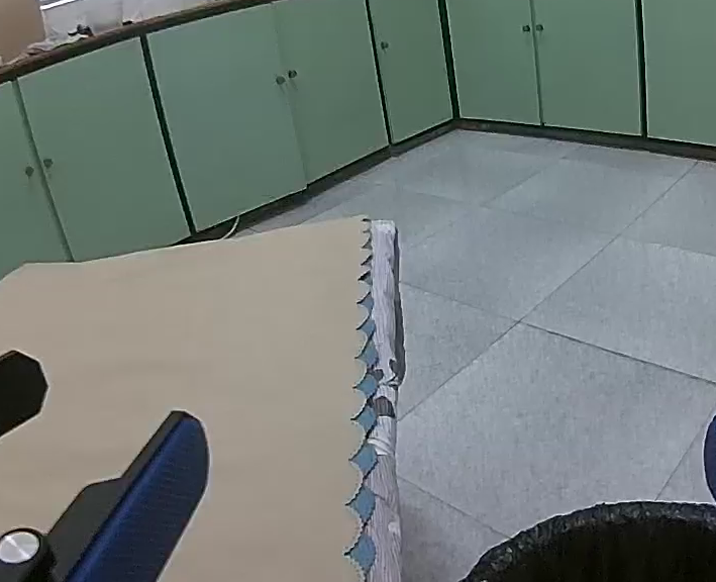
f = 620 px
Q: Estimate the distance from the camera to point column 234, row 536. [feet]
A: 1.1 ft
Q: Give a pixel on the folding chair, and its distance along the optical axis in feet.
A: no folding chair visible
Q: How far is point column 705, row 106 from me, looking through this camera, in feet?
A: 6.0 ft
